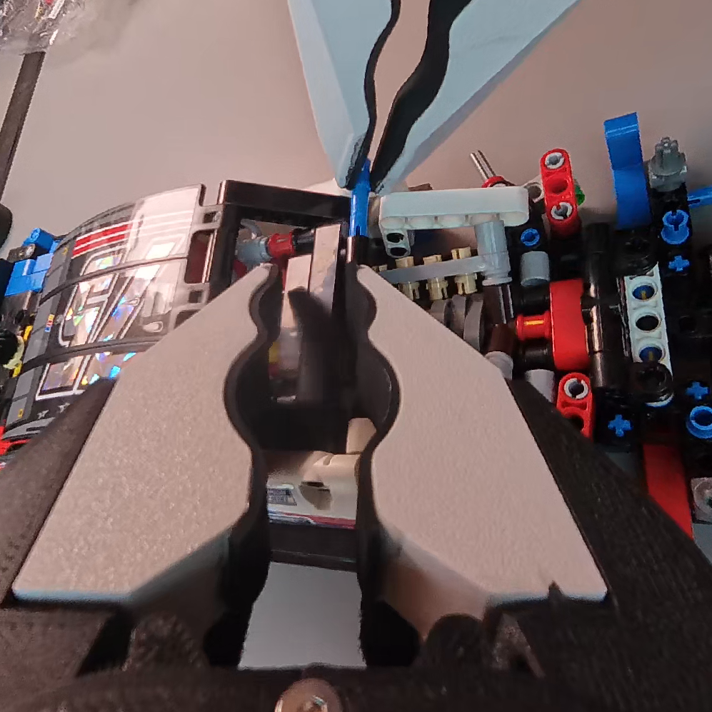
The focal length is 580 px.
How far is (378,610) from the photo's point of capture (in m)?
0.17

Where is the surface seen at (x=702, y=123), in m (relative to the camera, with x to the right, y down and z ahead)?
(0.099, -0.068, 0.170)

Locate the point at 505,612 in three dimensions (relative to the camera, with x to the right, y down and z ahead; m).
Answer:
(0.016, 0.028, 0.066)

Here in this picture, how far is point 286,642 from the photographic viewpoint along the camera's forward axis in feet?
0.59

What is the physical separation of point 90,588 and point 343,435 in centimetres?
8.2

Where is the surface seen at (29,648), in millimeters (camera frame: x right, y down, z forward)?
(-34, 30, 58)

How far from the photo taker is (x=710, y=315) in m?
0.14

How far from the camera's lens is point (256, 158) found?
0.846 ft

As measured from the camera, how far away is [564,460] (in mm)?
84

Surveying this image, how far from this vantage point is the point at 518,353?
0.487ft

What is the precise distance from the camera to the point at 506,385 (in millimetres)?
97

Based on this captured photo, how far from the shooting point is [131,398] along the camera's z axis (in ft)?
0.29

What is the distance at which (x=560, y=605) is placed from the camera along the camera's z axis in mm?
67
